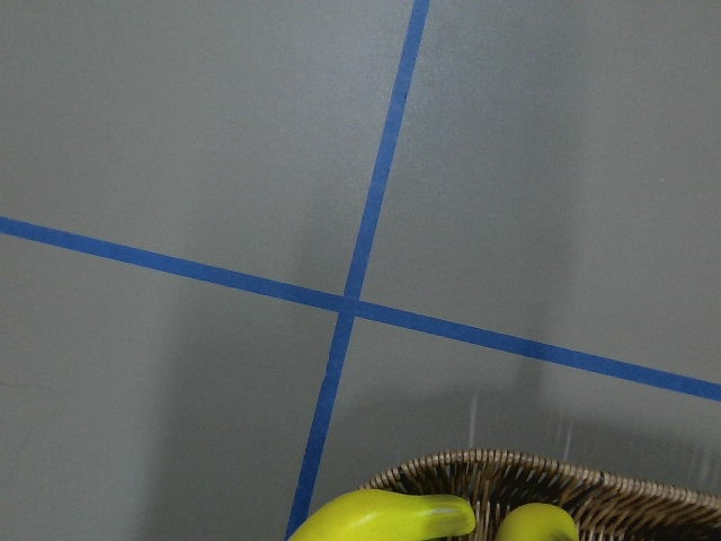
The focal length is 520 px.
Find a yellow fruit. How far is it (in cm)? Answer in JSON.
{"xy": [532, 521], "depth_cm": 25.0}
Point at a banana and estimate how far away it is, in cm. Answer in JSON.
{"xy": [368, 513], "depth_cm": 23.9}
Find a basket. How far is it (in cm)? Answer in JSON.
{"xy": [612, 507], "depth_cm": 28.2}
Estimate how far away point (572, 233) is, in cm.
32.3
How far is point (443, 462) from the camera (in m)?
0.268
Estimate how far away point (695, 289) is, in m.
0.319
